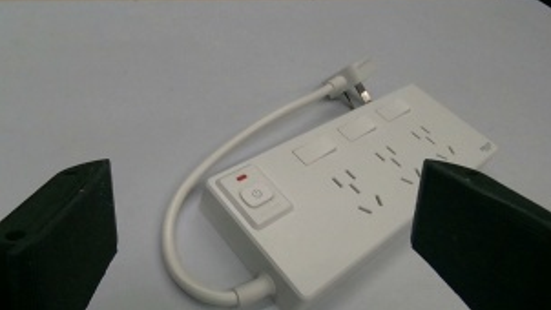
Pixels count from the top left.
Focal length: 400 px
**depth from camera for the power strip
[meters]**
0.223 m.

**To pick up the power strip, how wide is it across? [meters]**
0.085 m.

